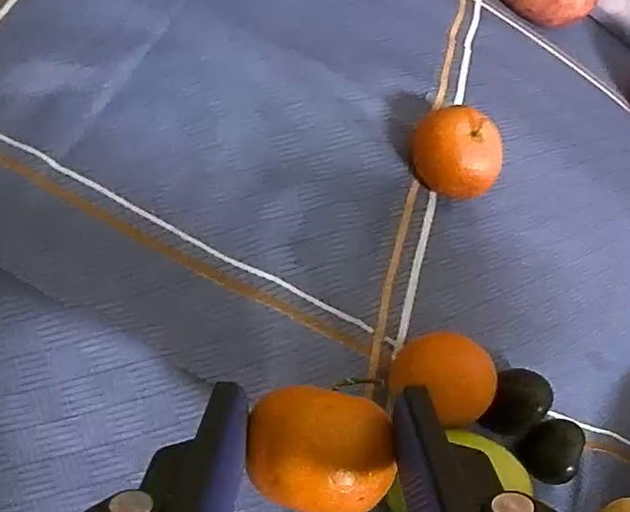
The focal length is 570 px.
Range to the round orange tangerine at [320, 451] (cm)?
The round orange tangerine at [320, 451] sits about 11.3 cm away.
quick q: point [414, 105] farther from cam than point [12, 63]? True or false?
true
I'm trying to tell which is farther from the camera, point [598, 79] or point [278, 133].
It would be point [598, 79].
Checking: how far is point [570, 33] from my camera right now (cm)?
Roughly 33.9 cm from the viewpoint.
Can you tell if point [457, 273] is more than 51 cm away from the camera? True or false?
false
